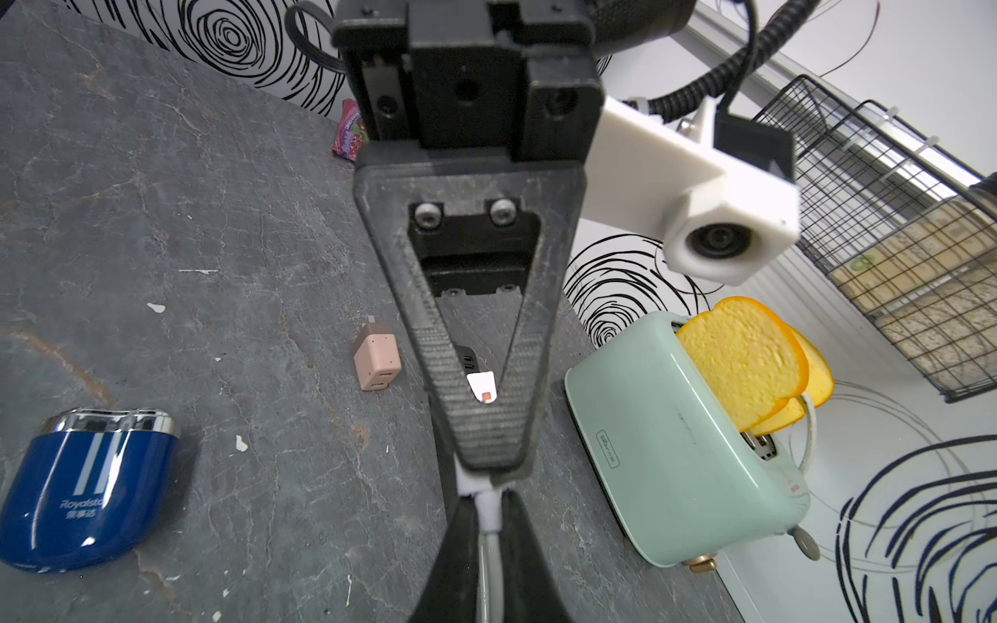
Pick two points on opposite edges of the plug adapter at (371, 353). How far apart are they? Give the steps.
Actual size ~ 4.4 cm
Edges: (353, 358), (398, 348)
Size in the image = sqrt((398 - 353)**2 + (358 - 348)**2) = 46 px
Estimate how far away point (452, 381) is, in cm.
8.8
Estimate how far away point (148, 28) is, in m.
0.453
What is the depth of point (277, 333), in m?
0.300
